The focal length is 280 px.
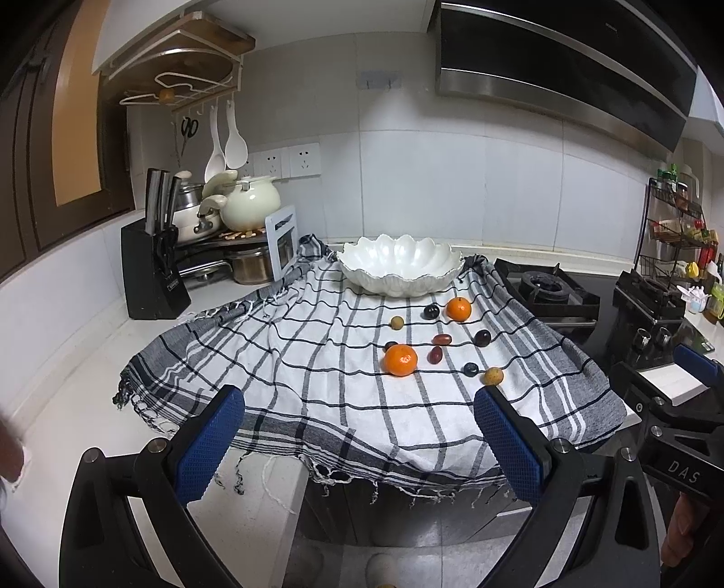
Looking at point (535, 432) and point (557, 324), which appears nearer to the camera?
point (535, 432)

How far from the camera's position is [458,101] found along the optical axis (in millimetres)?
533

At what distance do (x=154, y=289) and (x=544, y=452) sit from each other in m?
0.652

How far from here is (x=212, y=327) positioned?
473 millimetres

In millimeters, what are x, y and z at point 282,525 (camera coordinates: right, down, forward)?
(-70, 200, 189)

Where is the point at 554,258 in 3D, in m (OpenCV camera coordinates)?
(0.597, -0.147, 0.690)

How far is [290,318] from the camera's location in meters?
0.510

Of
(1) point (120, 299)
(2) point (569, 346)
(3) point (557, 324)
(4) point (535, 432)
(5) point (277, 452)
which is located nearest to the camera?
(4) point (535, 432)

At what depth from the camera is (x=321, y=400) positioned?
331 mm

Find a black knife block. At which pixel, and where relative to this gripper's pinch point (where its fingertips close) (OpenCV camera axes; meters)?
[152, 281], offset (-0.437, -0.090, 0.339)

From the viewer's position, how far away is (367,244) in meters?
0.697

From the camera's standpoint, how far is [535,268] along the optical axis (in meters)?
0.564

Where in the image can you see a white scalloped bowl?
[401, 267]

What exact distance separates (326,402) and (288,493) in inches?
5.05

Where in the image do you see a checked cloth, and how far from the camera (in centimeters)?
(317, 376), 37.3 centimeters

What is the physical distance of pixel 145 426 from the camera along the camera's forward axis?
27.6cm

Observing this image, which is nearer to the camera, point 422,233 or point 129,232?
point 129,232

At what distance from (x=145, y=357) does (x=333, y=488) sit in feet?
1.279

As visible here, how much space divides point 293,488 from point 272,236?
49.7 centimetres

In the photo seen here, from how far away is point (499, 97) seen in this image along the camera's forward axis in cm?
45.0
